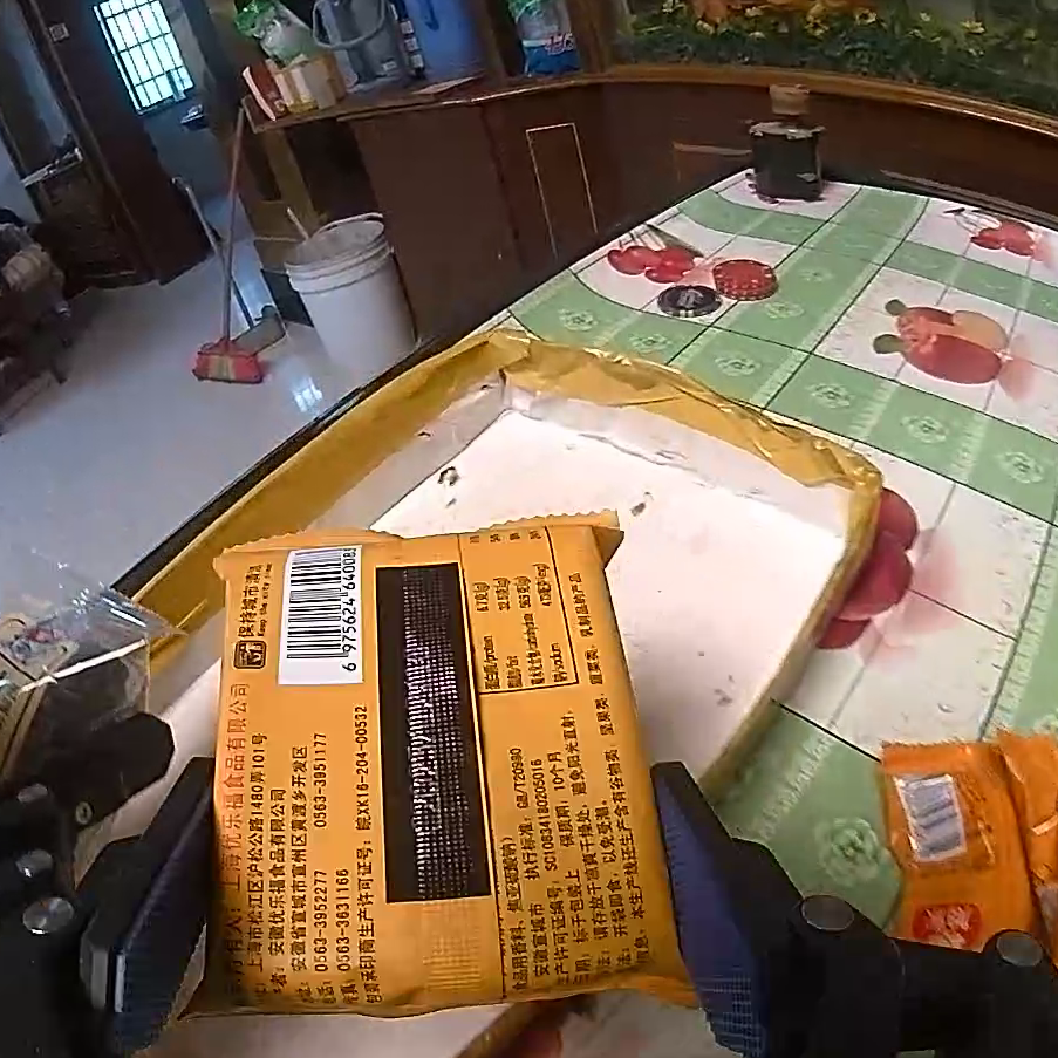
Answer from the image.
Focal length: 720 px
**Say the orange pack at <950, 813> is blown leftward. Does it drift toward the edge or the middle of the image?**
the middle

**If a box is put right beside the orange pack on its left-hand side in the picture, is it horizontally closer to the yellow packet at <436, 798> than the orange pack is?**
yes

